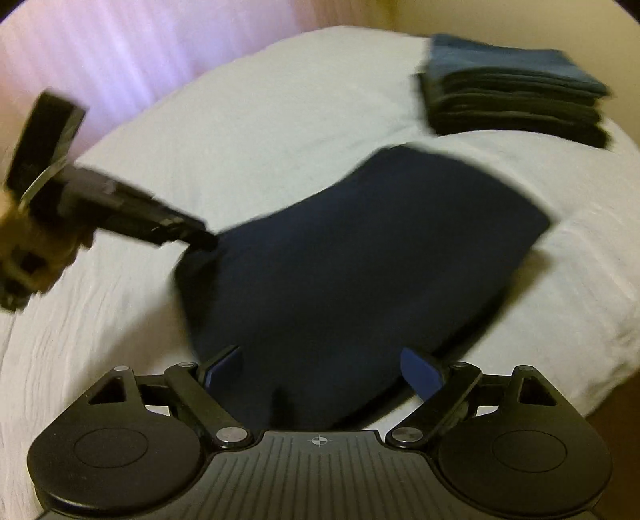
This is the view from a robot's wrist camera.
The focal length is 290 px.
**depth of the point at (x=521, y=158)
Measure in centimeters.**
28.9 cm

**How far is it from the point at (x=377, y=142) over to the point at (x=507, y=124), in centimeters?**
19.3 cm

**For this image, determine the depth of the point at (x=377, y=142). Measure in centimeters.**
38.8 cm

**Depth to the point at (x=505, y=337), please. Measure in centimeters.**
19.6 cm

